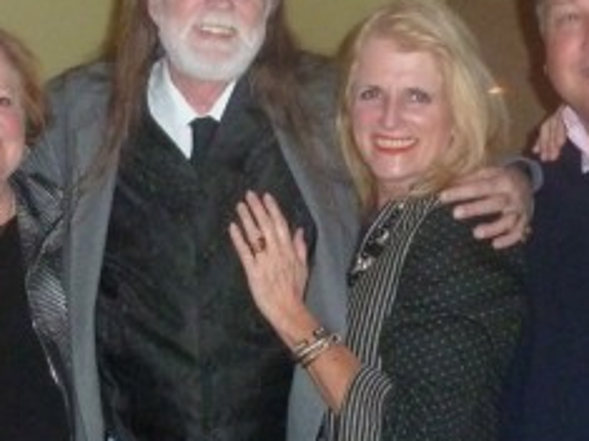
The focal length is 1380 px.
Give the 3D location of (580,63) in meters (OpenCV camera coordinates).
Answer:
(0.36, -0.20, 1.78)

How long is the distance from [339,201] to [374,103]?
164mm

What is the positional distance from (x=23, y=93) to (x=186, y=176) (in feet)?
0.91

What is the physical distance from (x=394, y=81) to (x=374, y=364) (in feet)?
1.34

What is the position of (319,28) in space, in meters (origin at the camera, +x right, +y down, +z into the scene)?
(0.09, -0.71, 5.19)

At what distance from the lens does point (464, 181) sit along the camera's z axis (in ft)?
6.21

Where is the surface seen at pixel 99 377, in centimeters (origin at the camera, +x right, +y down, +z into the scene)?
(-29, 23, 203)

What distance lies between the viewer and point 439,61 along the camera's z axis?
1968mm

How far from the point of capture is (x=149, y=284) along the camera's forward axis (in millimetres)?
2029

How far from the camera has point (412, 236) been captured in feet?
6.17

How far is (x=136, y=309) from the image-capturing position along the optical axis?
203cm

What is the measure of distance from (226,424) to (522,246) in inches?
19.7

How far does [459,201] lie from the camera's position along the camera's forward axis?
187cm

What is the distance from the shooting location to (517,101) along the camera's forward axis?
448cm

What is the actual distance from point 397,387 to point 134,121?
1.98ft

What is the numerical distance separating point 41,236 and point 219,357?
0.32 m

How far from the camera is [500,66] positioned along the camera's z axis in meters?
4.51

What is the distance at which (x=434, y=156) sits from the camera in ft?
6.50
